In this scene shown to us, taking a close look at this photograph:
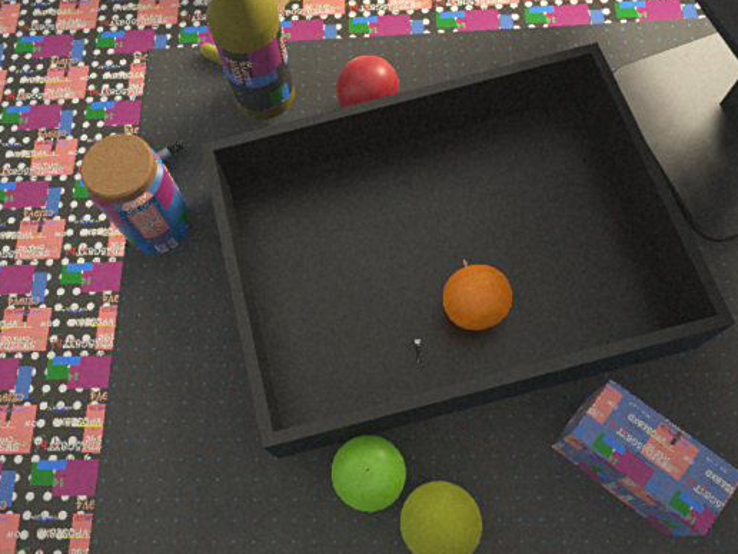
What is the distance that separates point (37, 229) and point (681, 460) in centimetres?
152.5

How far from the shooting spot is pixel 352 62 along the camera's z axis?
69.3 cm

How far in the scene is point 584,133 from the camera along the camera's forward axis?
71.8 cm

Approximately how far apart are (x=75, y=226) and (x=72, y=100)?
37.5cm

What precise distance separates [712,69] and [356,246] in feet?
1.393

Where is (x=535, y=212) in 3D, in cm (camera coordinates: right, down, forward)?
(16.8, -6.5, 68.5)

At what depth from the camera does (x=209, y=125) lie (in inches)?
29.24

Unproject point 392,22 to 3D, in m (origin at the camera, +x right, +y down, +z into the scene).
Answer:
(0.061, -0.672, 1.793)

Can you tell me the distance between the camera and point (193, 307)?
66.2 centimetres

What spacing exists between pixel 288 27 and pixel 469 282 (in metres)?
1.413

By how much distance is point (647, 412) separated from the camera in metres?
0.539

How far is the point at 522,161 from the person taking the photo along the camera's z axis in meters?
0.708

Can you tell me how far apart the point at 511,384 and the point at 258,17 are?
0.401 m

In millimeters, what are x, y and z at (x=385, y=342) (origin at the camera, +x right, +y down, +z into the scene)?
(16, 63, 639)

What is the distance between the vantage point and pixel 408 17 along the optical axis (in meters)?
1.796

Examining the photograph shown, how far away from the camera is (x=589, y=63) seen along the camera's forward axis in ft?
2.217

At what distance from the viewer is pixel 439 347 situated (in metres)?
0.635

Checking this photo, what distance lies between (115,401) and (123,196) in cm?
19.9
